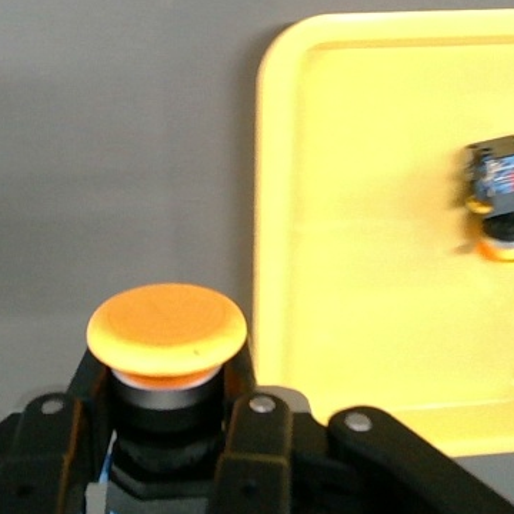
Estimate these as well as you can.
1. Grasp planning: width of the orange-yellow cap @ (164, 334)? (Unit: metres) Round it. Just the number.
0.04
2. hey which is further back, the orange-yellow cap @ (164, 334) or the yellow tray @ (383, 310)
yellow tray
